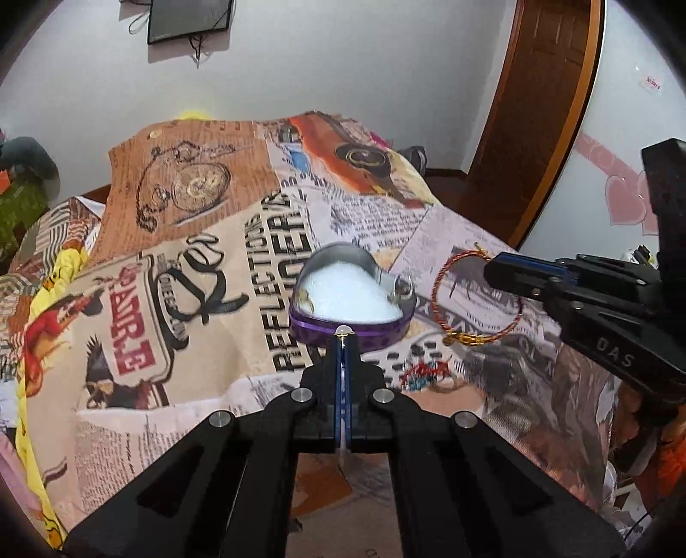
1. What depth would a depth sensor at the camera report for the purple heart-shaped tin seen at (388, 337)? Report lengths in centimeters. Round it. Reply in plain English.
Roughly 19 cm from the viewpoint.
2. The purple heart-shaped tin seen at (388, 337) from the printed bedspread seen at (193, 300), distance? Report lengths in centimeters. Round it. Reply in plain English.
It's about 19 cm.
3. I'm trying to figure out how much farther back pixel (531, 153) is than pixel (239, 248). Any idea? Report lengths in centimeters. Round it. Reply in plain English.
That's about 110 cm.
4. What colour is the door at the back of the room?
Dark brown
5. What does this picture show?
A black gripper reaches over a bed with a newspaper-print cover, on which sit an open heart-shaped container with something white inside and some bracelet-like items, with a door and a pale wall behind.
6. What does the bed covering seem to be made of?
Fabric
